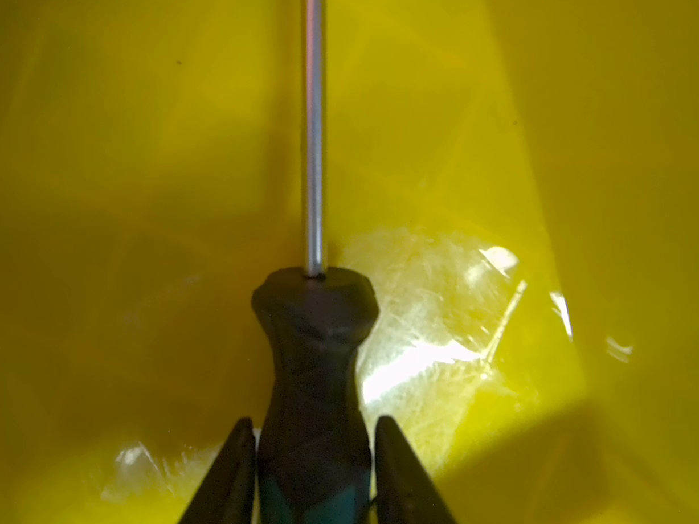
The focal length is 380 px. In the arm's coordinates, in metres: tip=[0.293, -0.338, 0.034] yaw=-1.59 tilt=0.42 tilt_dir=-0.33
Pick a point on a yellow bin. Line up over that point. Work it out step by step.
Yellow bin: pixel (598, 94)
Spot straight below the gripper: (316, 439)
Offset right in the picture ≈ 0.054 m
Offset up in the picture ≈ 0.075 m
Picture right, in the arm's axes = (cos(yaw), sin(yaw)) = (cos(-1.59), sin(-1.59)) = (-0.019, -1.000)
Picture up, in the arm's axes = (-sin(yaw), cos(yaw)) = (1.000, -0.019)
Move = offset right × picture right + offset up × picture up = 0.054 × (-0.019, -1.000) + 0.075 × (1.000, -0.019) = (0.074, -0.055) m
Goal = tip + move = (0.293, -0.338) + (0.074, -0.055) = (0.367, -0.393) m
Distance to move = √(0.074² + (-0.055)²) = 0.092 m
Lined up before moving (within 0.02 m)? 0.092 ≥ 0.02, so no
